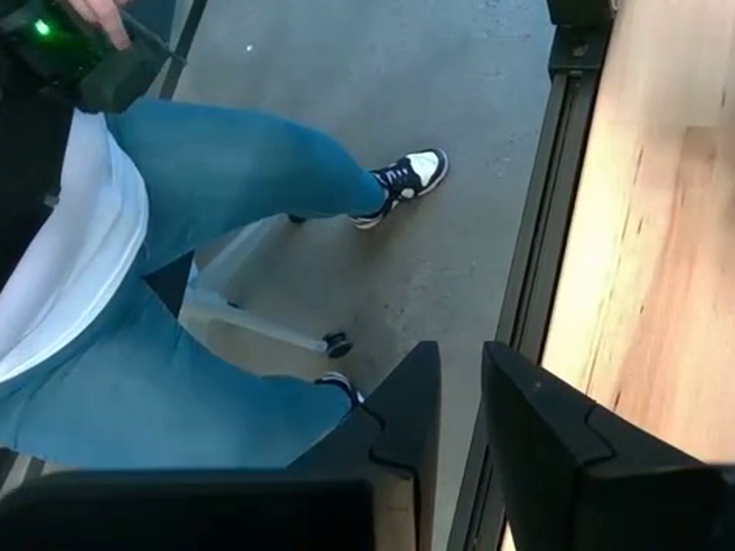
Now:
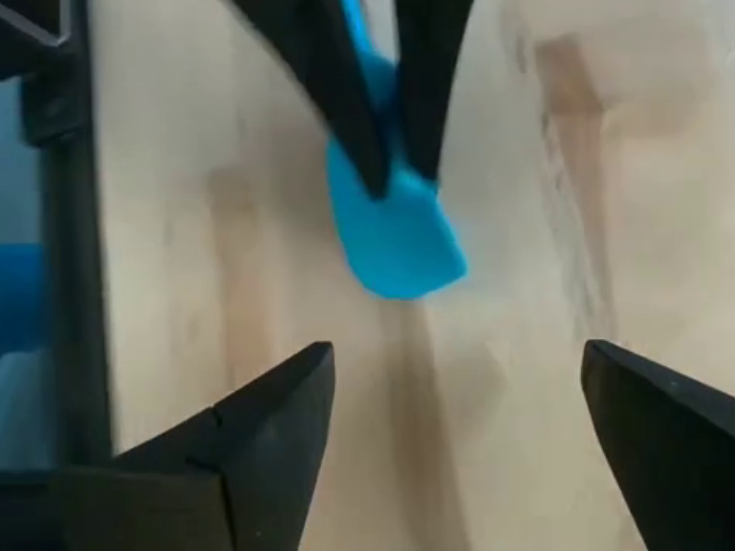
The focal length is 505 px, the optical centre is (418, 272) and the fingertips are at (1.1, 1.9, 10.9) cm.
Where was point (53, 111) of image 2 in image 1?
[579, 53]
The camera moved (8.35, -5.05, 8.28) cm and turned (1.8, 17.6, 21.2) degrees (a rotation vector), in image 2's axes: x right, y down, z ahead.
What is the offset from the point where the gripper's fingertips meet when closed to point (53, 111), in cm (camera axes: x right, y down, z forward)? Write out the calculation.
Match in image 1: (579, 53)
Lens distortion: small
With the camera's turn undone = (579, 53) rotated by (-1.8, -17.6, -21.2) degrees = (338, 63)
Shift in x = 338 − 53 = 285 px
Pixels from centre = 338 − 418 = -80 px
Depth = (focal length × move right − pixels from centre × move ahead) / shift = (505 × 8.35 − (-80) × 8.28) / 285 = (4216.75 − (-662.4)) / 285 = 4879.15 / 285 = 17.1 cm
Right of the camera ≈ -12.6 cm
Down from the camera ≈ -5.5 cm
From the fingertips = (right, down, depth) − fingertips = (-12.6, -5.5, 17.1) − (1.1, 1.9, 10.9) = (-13.7, -7.4, 6.2) cm
Between the fingers? no
